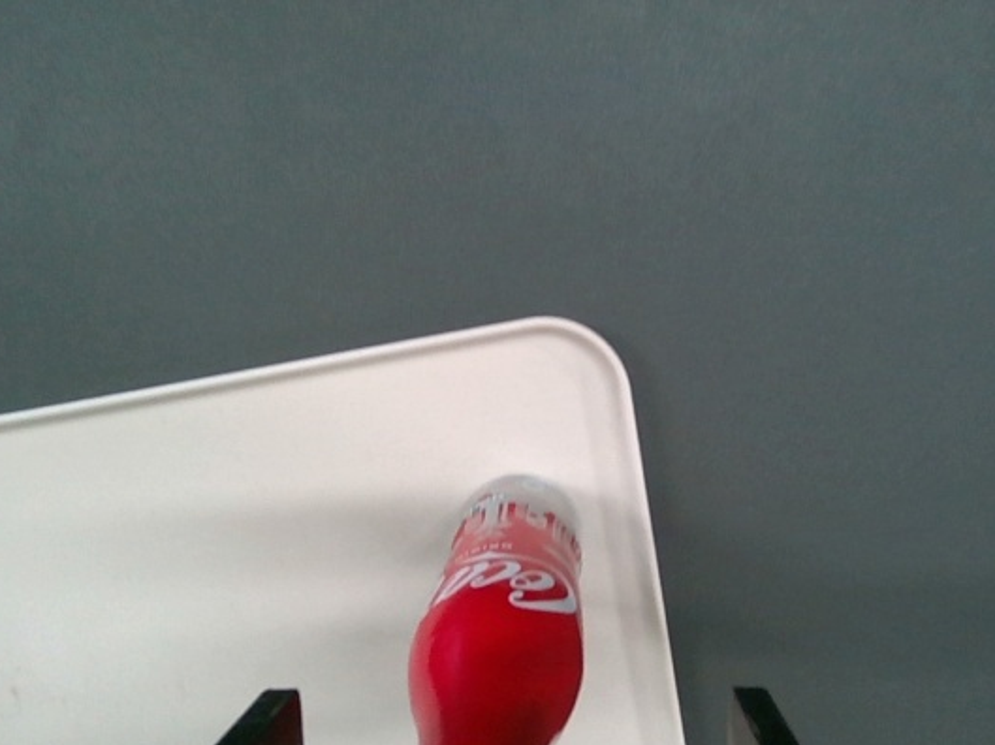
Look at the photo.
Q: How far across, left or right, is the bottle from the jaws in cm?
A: It comes to 0.4 cm to the left.
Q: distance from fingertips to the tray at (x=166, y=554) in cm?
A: 22.3 cm, roughly.
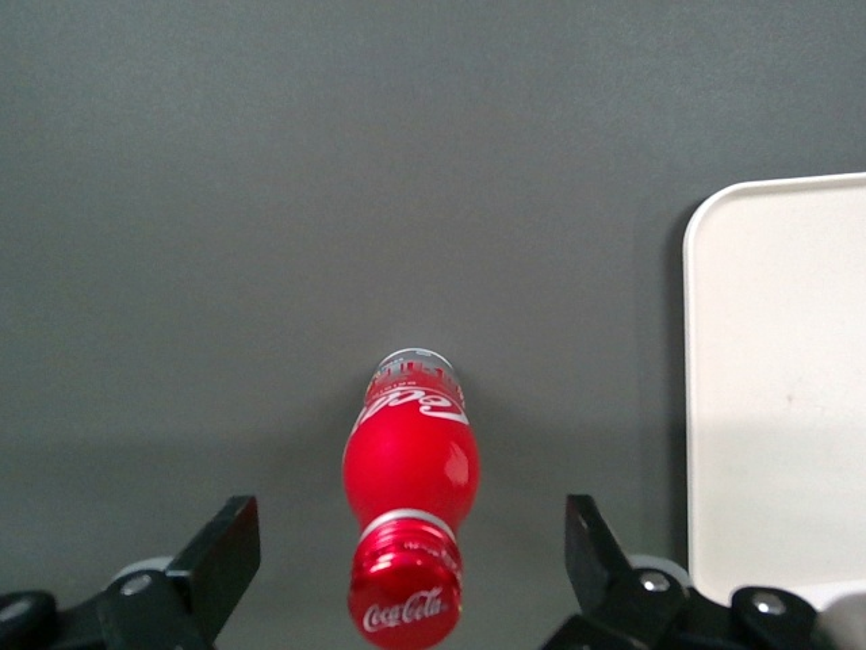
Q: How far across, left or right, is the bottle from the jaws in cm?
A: It comes to 0.1 cm to the right.
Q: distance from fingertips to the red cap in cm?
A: 3.6 cm, roughly.
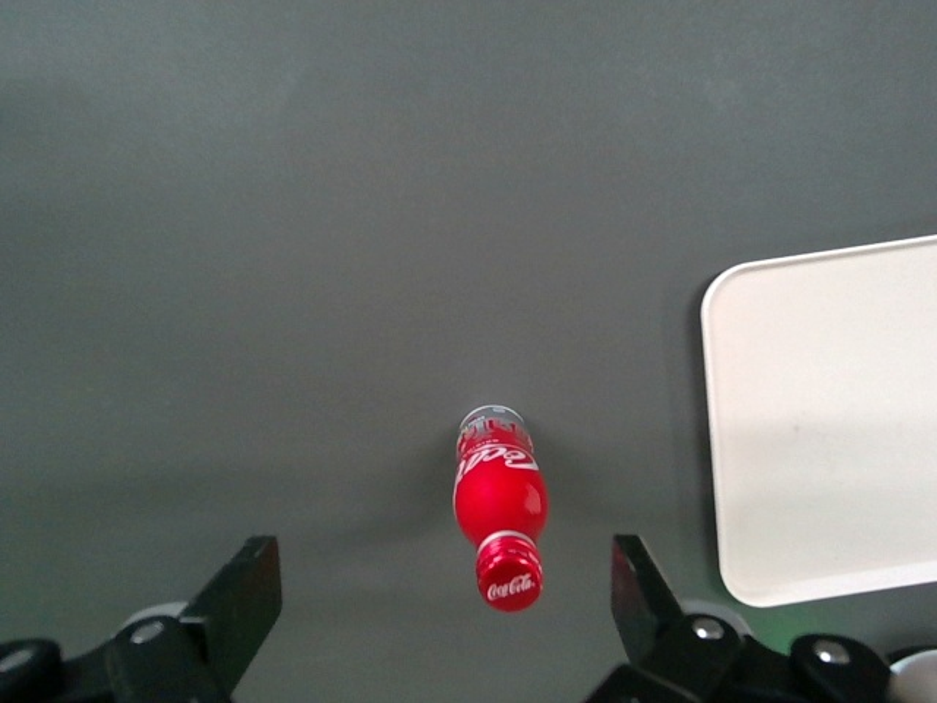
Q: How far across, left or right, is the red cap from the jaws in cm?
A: It comes to 2.3 cm to the right.
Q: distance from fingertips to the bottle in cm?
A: 11.4 cm, roughly.
